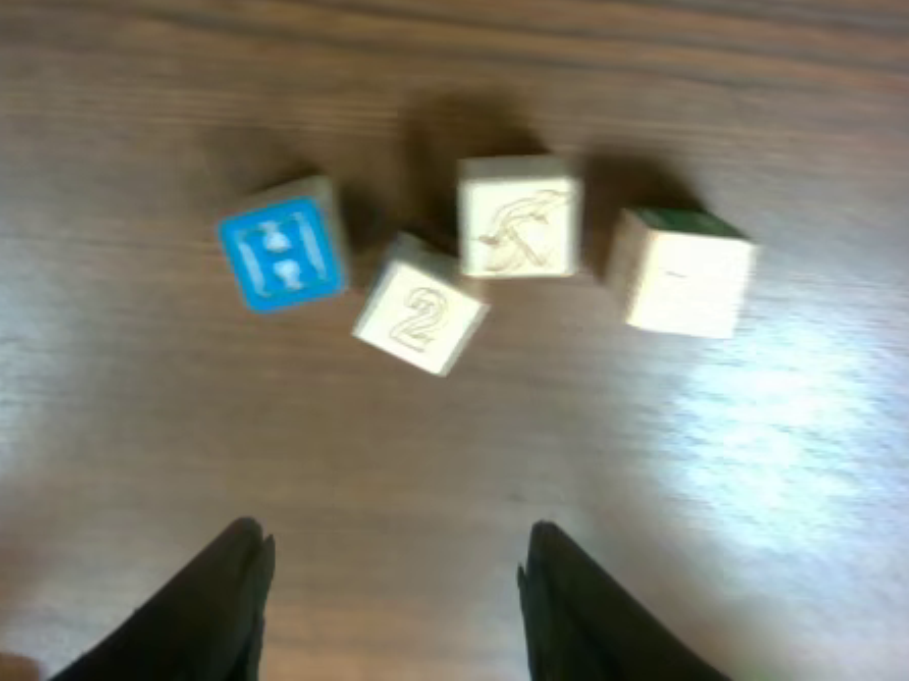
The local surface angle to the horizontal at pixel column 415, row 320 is 3°.
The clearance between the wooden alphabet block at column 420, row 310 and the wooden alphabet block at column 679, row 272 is 4.2 centimetres.
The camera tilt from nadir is 26°.
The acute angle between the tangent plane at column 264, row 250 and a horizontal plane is 8°.
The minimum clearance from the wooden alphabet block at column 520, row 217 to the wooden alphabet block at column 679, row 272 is 1.2 centimetres.
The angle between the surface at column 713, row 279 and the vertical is 89°.
